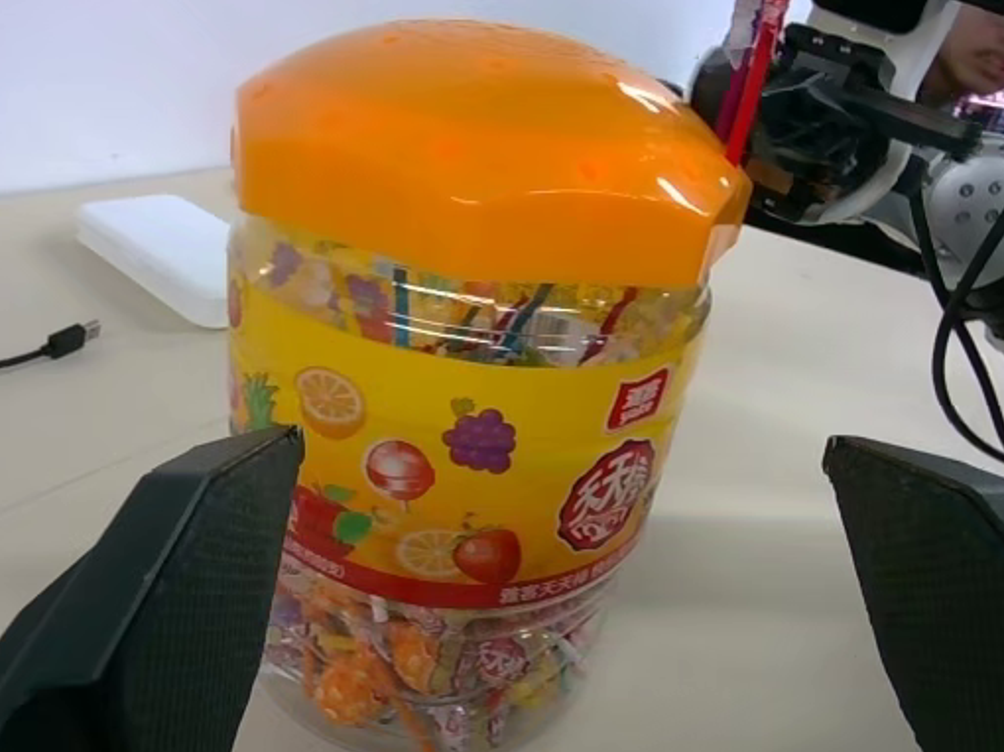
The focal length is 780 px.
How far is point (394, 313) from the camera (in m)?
0.170
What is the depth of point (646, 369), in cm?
18.8
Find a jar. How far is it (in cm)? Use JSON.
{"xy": [473, 408], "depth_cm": 17.8}
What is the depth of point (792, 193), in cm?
28.0
